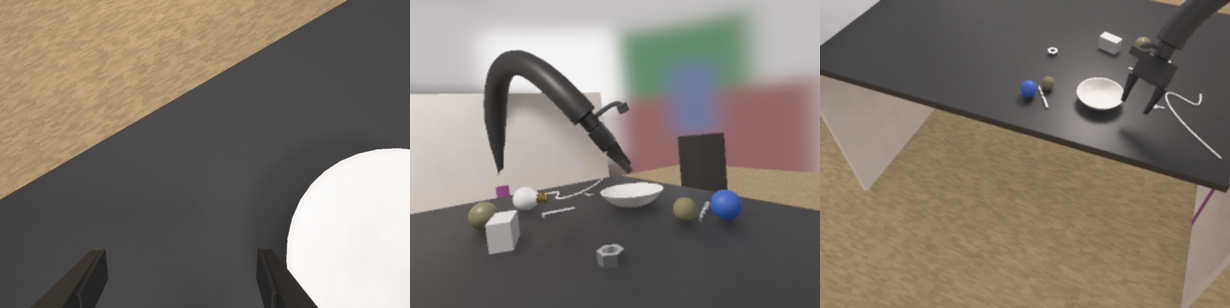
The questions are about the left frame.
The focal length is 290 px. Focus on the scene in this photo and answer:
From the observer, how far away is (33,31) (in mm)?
1392

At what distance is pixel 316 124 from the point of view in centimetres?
23.7

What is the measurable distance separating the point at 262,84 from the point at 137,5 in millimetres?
1356

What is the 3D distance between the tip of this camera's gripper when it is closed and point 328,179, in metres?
0.110

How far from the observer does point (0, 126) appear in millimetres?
1219

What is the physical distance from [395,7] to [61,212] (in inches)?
13.72

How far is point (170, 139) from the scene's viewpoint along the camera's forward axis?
24.6 cm

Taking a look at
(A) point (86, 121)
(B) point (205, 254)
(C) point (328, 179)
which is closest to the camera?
(C) point (328, 179)

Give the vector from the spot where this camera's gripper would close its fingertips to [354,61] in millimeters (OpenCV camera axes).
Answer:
(143, -137, 108)

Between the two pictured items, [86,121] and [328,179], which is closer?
[328,179]

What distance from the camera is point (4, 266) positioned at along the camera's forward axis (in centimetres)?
22.2

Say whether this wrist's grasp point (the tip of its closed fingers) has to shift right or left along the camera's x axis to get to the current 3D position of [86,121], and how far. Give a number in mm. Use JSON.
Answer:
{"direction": "left", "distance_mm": 475}

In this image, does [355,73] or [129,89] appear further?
[129,89]

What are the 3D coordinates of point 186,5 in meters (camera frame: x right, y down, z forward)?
(-0.087, -0.693, 1.349)

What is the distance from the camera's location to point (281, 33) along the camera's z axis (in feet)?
4.050

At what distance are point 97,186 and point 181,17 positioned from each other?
1273 mm

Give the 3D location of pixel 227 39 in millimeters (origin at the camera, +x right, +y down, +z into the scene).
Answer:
(98, -499, 1255)

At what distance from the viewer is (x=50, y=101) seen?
1.237 m

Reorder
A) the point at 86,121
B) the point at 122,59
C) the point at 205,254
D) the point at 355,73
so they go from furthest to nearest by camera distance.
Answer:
the point at 122,59, the point at 86,121, the point at 355,73, the point at 205,254

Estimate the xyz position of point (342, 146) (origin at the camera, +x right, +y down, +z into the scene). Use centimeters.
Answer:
(10.9, -0.6, 22.8)

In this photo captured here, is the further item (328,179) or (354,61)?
(354,61)

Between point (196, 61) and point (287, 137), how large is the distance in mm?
1071

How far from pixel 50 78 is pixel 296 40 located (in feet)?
4.246

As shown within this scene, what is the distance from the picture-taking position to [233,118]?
0.246m

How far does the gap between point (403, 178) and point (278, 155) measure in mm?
86

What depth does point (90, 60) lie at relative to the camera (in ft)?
4.240
